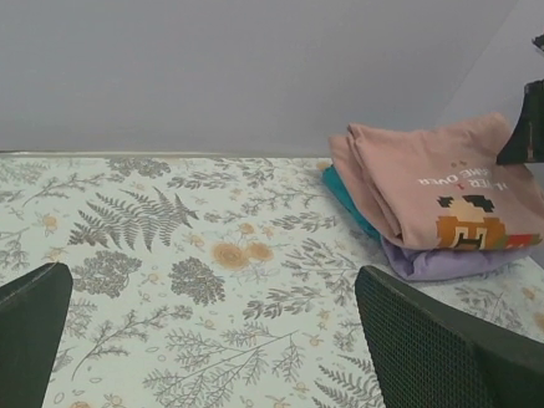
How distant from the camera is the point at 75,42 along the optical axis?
0.506 metres

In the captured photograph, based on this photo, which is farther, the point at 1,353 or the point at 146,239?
the point at 146,239

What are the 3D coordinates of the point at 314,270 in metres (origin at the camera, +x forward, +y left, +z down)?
(0.569, -0.047, 0.077)

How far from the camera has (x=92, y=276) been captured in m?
0.438

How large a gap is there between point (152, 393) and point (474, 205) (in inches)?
18.27

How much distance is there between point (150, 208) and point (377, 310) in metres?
0.443

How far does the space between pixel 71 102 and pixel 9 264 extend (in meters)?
0.220

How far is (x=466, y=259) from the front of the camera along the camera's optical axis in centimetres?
64.0

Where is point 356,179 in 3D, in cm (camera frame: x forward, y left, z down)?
(65.8, -10.9, -3.1)

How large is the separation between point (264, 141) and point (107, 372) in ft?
1.505

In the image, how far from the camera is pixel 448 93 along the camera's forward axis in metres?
0.907

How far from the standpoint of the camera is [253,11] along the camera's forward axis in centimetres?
59.1

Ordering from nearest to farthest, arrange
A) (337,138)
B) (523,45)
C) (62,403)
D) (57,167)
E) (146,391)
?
(62,403), (146,391), (57,167), (337,138), (523,45)

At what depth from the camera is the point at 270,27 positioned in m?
0.621

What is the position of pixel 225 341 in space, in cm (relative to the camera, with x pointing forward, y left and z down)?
(44.1, 4.2, 12.5)

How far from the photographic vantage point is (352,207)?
26.73 inches

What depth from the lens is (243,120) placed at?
0.699 metres

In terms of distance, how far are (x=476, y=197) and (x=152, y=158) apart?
0.419 meters

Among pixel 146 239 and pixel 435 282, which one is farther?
pixel 435 282

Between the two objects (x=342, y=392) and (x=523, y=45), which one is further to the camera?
(x=523, y=45)

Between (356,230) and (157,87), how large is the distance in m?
0.318

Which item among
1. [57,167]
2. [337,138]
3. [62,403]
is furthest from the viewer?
[337,138]

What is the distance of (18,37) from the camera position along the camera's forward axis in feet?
1.549
